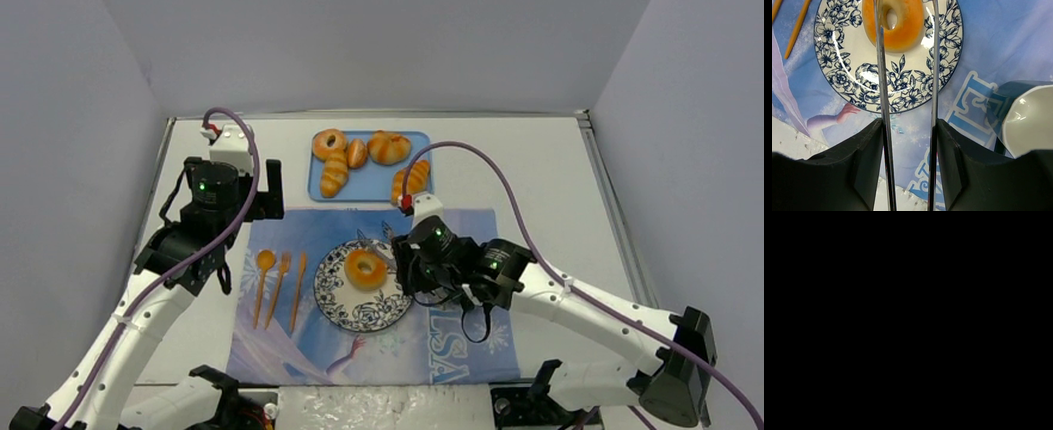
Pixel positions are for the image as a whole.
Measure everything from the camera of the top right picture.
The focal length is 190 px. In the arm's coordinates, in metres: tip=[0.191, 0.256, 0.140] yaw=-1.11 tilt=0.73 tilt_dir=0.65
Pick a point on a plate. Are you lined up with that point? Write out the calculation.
Plate: pixel (854, 92)
Going straight down, the gripper lands at: (924, 99)
Error right in the image ≈ -0.107 m
Error up in the image ≈ 0.009 m
Image right, in the arm's axes = (cos(yaw), sin(yaw)) = (cos(-1.11), sin(-1.11)) = (0.445, -0.896)
Image up, in the arm's axes = (-sin(yaw), cos(yaw)) = (0.896, 0.445)
Move = error right × image right + error up × image up = -0.107 × (0.445, -0.896) + 0.009 × (0.896, 0.445) = (-0.040, 0.100) m
Goal = tip + move = (0.191, 0.256) + (-0.040, 0.100) = (0.151, 0.356) m
Distance to move = √((-0.040)² + 0.100²) = 0.108 m
Lined up (within 0.02 m)? 0.108 ≥ 0.02, so no
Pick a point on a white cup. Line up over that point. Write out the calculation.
White cup: pixel (1037, 120)
Going straight down, the gripper lands at: (924, 99)
Error right in the image ≈ 0.153 m
Error up in the image ≈ -0.028 m
Image right, in the arm's axes = (cos(yaw), sin(yaw)) = (cos(-1.11), sin(-1.11)) = (0.445, -0.896)
Image up, in the arm's axes = (-sin(yaw), cos(yaw)) = (0.896, 0.445)
Move = error right × image right + error up × image up = 0.153 × (0.445, -0.896) + (-0.028) × (0.896, 0.445) = (0.043, -0.150) m
Goal = tip + move = (0.191, 0.256) + (0.043, -0.150) = (0.234, 0.106) m
Distance to move = √(0.043² + (-0.150)²) = 0.156 m
Lined up already (within 0.02 m)? 0.156 ≥ 0.02, so no
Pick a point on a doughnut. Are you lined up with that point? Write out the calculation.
Doughnut: pixel (894, 15)
Going straight down, the gripper lands at: (924, 99)
Error right in the image ≈ -0.041 m
Error up in the image ≈ 0.115 m
Image right, in the arm's axes = (cos(yaw), sin(yaw)) = (cos(-1.11), sin(-1.11)) = (0.445, -0.896)
Image up, in the arm's axes = (-sin(yaw), cos(yaw)) = (0.896, 0.445)
Move = error right × image right + error up × image up = -0.041 × (0.445, -0.896) + 0.115 × (0.896, 0.445) = (0.085, 0.088) m
Goal = tip + move = (0.191, 0.256) + (0.085, 0.088) = (0.276, 0.344) m
Distance to move = √(0.085² + 0.088²) = 0.122 m
Lined up (within 0.02 m)? 0.122 ≥ 0.02, so no
